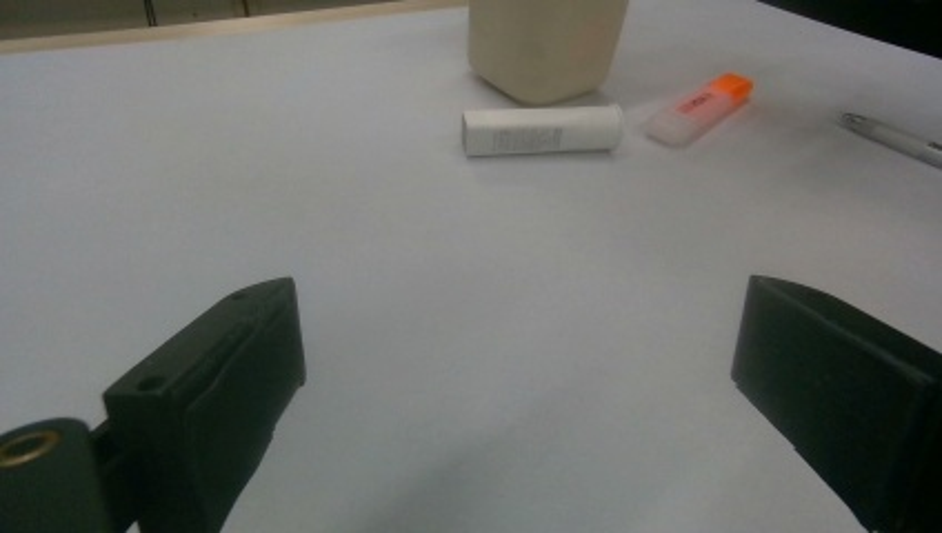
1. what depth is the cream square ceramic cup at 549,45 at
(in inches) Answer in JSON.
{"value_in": 11}
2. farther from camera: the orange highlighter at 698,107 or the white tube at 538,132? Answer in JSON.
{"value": "orange highlighter"}
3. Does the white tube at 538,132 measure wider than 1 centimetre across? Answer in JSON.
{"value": true}
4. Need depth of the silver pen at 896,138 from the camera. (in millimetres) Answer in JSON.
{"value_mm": 317}
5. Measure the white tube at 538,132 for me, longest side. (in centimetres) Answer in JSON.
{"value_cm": 9}
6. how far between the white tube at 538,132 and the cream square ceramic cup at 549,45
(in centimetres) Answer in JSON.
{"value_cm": 6}
